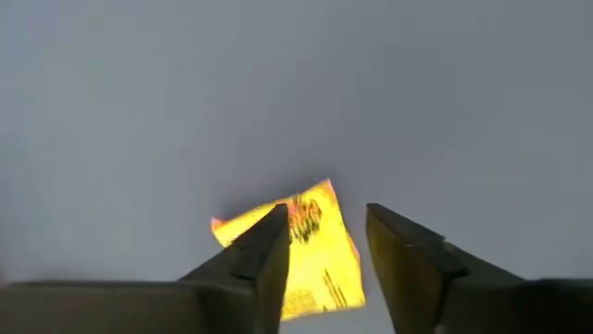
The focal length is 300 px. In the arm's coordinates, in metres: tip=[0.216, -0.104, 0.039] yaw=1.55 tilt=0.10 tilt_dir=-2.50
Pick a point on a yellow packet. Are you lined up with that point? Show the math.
Yellow packet: pixel (324, 281)
Where the gripper would land: (325, 190)
Gap right in the picture: about 0.000 m
Gap up in the picture: about -0.052 m
Picture right, in the arm's axes = (cos(yaw), sin(yaw)) = (cos(1.55), sin(1.55)) = (0.021, 1.000)
Picture up, in the arm's axes = (-sin(yaw), cos(yaw)) = (-1.000, 0.021)
Move = gap right * picture right + gap up * picture up = 0.000 * (0.021, 1.000) + (-0.052) * (-1.000, 0.021) = (0.052, -0.001) m
Goal = tip + move = (0.216, -0.104) + (0.052, -0.001) = (0.268, -0.105) m
Distance to move = sqrt(0.052^2 + (-0.001)^2) = 0.052 m
Lined up (within 0.02 m)? 0.052 >= 0.02, so no
